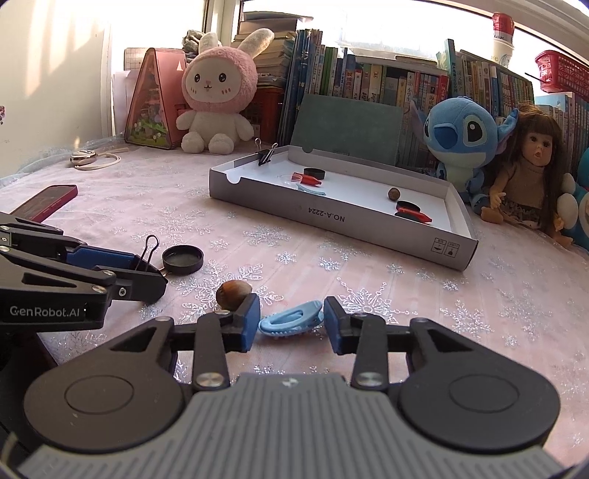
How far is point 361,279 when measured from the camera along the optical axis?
0.694 ft

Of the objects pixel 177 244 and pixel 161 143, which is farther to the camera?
pixel 161 143

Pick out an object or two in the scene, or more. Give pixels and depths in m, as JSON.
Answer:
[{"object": "blue clip", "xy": [291, 321], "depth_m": 0.146}, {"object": "box", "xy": [331, 217], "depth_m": 0.267}]

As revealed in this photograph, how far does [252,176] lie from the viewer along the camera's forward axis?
39.0cm

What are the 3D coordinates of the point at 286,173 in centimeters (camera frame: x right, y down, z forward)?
(-0.8, -9.7, 42.7)

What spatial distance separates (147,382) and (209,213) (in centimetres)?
25.3

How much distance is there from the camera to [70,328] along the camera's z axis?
0.282 feet

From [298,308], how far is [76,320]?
11.7 cm

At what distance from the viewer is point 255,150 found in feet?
1.88

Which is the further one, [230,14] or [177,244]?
[230,14]

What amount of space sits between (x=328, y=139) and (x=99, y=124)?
0.57 m

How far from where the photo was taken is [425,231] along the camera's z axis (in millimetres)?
232

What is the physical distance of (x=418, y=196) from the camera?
0.41 meters

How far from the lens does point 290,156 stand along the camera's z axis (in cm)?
49.8

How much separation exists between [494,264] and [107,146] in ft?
2.62

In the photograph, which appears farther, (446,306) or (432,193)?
(432,193)

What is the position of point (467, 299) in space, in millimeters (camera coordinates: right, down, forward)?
(151, 55, 196)

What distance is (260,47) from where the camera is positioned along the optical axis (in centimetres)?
48.2
